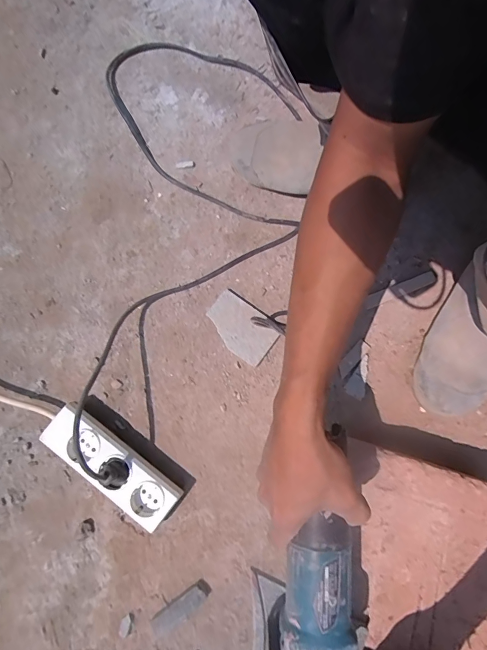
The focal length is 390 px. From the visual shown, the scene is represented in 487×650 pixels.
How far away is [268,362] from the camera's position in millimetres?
541

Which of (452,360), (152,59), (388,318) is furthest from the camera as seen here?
(152,59)

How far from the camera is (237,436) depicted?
0.525 m

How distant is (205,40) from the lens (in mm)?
625

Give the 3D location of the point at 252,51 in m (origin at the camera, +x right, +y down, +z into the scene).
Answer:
(0.015, -0.444, 0.626)

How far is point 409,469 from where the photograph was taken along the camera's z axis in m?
0.424

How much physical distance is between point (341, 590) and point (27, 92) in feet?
2.643

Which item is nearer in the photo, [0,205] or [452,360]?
[452,360]

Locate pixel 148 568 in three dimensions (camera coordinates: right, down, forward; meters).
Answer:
(-0.124, 0.319, 0.504)

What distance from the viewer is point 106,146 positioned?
605 millimetres

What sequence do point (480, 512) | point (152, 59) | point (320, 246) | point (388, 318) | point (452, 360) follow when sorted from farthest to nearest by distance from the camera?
point (152, 59) → point (388, 318) → point (452, 360) → point (480, 512) → point (320, 246)

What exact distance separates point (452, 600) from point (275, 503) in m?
0.243

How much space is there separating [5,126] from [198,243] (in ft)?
1.221

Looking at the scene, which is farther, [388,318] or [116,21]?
[116,21]

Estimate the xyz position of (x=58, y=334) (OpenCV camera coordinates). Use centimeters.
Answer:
(-26.5, 1.4, 55.3)

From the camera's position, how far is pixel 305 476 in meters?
0.309

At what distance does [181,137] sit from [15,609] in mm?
697

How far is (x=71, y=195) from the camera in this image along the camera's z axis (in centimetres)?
59.2

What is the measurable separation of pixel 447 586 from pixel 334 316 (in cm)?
32.5

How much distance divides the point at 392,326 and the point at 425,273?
3.66 inches

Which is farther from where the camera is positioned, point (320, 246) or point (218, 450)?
point (218, 450)

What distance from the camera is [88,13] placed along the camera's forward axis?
65.0cm

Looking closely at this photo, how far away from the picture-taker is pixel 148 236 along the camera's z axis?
0.578 m
